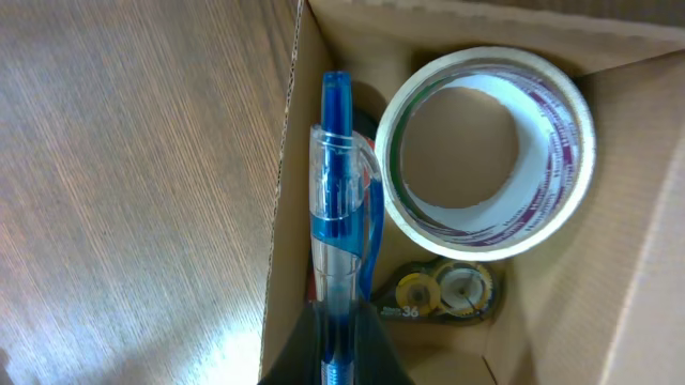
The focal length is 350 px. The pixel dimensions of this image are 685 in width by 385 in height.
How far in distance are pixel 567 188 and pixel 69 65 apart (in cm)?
30.6

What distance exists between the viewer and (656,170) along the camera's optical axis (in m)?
0.123

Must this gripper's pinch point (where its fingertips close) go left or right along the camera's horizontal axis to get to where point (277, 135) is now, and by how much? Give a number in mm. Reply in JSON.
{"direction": "left", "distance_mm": 40}

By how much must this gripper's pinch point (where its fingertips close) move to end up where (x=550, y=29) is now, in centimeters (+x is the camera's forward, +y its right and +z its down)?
(2.1, 7.1, -8.9)

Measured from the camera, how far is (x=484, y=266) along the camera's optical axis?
0.225 m

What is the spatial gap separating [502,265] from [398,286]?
69mm

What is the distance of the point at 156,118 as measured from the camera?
0.766 feet

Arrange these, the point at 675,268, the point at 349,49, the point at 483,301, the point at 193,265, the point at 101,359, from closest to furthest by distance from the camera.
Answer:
the point at 675,268 → the point at 349,49 → the point at 483,301 → the point at 193,265 → the point at 101,359

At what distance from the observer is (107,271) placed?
256mm

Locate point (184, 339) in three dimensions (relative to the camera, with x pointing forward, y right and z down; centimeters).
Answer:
(26.0, -11.7, 11.2)

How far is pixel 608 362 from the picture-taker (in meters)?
0.135

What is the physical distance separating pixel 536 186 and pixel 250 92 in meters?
0.178

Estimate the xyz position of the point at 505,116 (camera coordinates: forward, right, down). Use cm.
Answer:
(21.5, 10.4, -4.7)

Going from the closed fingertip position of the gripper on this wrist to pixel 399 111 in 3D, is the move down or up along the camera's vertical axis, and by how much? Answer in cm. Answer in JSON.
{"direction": "up", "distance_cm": 6.9}

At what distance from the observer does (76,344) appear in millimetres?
270

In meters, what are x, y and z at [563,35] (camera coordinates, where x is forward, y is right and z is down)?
(0.119, 0.077, -0.054)

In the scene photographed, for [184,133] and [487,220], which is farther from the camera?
[184,133]

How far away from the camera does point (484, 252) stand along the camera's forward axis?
0.495 ft

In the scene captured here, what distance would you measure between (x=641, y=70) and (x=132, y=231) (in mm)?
300

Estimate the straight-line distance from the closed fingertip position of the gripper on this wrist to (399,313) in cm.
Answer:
15.0

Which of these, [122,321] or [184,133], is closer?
[184,133]

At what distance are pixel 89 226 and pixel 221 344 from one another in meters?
0.130

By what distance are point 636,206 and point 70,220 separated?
13.11 inches

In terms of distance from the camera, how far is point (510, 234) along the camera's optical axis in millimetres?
158

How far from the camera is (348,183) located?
0.260 feet

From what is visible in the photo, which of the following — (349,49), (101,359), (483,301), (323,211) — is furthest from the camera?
(101,359)

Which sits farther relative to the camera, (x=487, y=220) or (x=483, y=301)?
(x=483, y=301)
